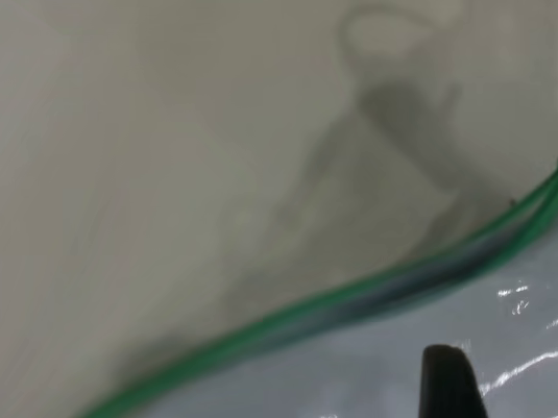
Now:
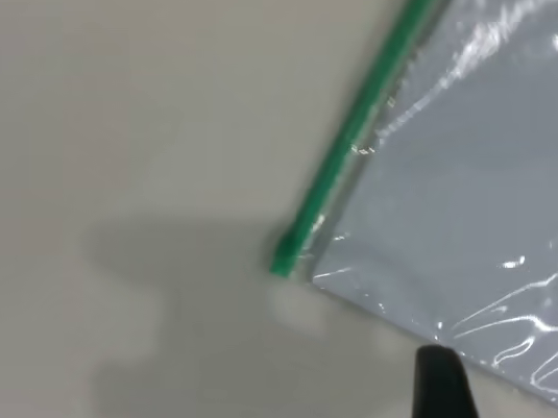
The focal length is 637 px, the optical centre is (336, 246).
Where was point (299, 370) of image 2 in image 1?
out of view
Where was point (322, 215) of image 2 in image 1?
out of view
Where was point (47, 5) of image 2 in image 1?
out of view
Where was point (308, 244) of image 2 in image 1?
out of view
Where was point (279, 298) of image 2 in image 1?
out of view
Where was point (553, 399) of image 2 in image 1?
out of view
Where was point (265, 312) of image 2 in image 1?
out of view
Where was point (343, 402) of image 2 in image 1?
out of view
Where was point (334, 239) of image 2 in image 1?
out of view
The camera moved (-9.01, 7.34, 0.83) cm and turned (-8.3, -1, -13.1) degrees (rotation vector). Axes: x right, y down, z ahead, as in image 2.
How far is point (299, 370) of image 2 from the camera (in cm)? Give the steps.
Match in image 1: out of view, so can't triangulate
Depth ≈ 31.7 cm
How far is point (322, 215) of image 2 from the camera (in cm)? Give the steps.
Match in image 1: out of view, so can't triangulate
Depth ≈ 31.5 cm
